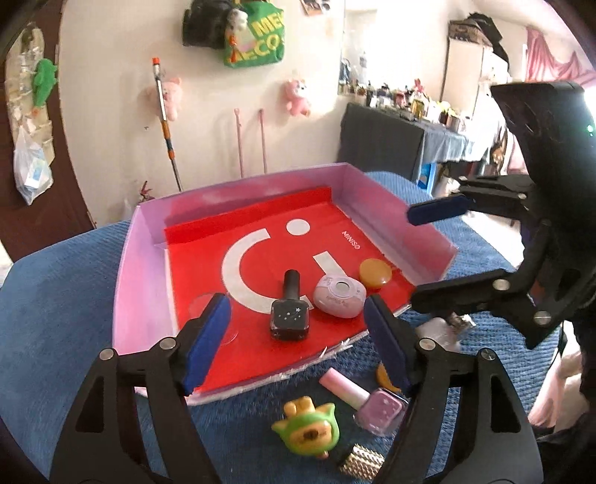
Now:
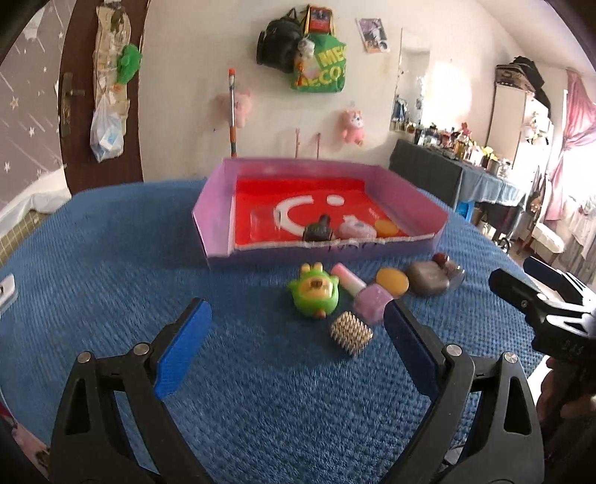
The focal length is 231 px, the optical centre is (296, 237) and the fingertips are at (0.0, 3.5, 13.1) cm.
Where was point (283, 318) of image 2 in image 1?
[275, 466]
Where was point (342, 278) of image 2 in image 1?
[336, 390]
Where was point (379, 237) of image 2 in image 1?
[369, 293]
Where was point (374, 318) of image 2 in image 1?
[383, 429]
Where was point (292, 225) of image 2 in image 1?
[250, 294]
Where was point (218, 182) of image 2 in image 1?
[140, 245]
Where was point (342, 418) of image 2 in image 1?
out of view
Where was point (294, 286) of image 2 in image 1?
[282, 431]
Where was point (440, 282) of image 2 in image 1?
[452, 347]
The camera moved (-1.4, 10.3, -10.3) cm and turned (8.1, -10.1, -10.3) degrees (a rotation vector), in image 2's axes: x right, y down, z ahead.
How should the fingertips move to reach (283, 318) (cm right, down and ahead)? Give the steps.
Same point in image 1: (275, 466)
Lens distortion: too large to triangulate
Estimated depth ≈ 19.4 cm
Right of the camera ≈ -1.1 cm
Down from the camera ≈ 7.1 cm
Offset = (right, down, depth) − fingertips = (-1.1, 7.1, 19.4) − (0.0, 3.5, 13.1) = (-1.1, 3.6, 6.3) cm
Between the fingers? no
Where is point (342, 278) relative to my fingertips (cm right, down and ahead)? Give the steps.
Same point in image 1: (336, 390)
Lens distortion: too large to triangulate
Estimated depth ≈ 22.9 cm
Right of the camera = (x − centre x) × depth / focal length = (342 − 296) × 22.9 / 231 = 4.6 cm
Down from the camera = (y − centre y) × depth / focal length = (278 − 237) × 22.9 / 231 = 4.1 cm
Offset = (right, down, depth) − fingertips = (4.6, 4.1, 22.9) − (0.0, 3.5, 13.1) = (4.6, 0.6, 9.8) cm
Between the fingers? no
